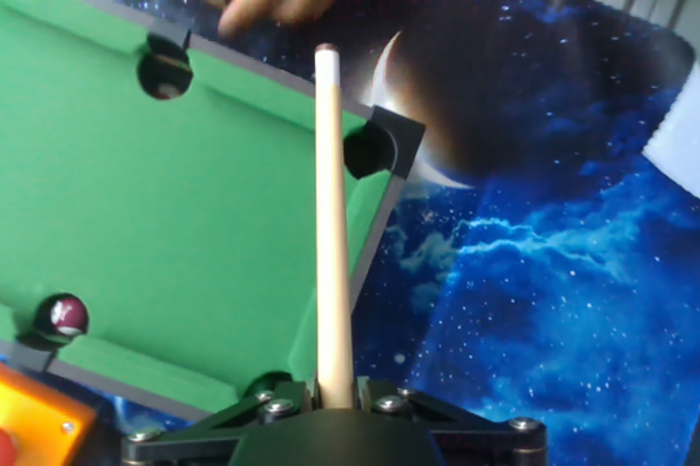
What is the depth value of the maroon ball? 14.7 inches
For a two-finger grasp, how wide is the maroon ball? 0.9 inches
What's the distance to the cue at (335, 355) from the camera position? 6.5 inches
